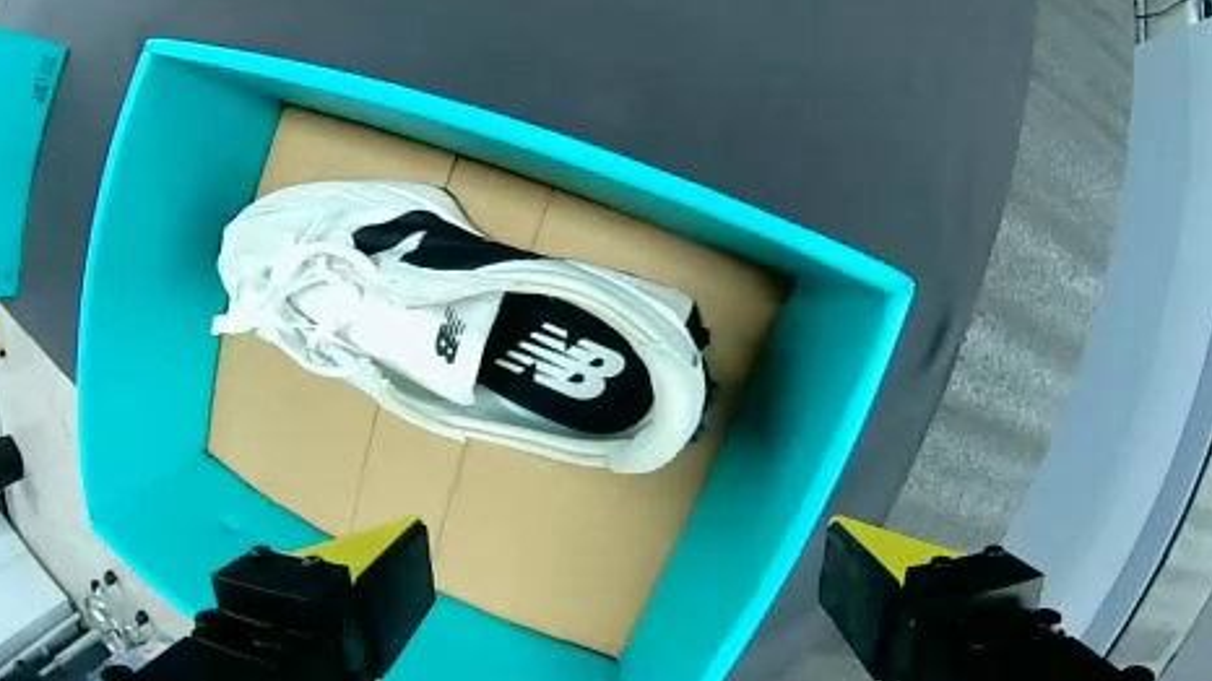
Prompt: Looking at the shoe, how wide is it?
1: 86 millimetres
2: 40 millimetres
Response: 1

